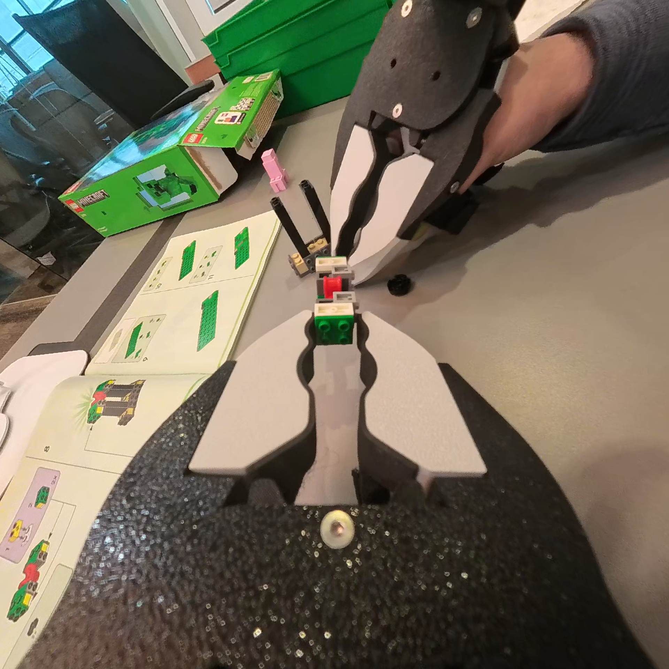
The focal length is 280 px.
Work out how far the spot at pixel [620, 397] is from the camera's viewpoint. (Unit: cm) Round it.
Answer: Roughly 12 cm.
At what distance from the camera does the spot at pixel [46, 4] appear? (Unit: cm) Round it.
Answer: Roughly 320 cm.
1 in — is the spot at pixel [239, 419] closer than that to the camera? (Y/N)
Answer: N.
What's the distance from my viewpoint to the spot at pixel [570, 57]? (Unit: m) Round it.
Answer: Roughly 0.14 m.
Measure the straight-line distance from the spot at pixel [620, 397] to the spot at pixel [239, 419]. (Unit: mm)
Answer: Roughly 157 mm.
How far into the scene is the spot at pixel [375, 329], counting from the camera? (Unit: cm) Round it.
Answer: Roughly 11 cm.
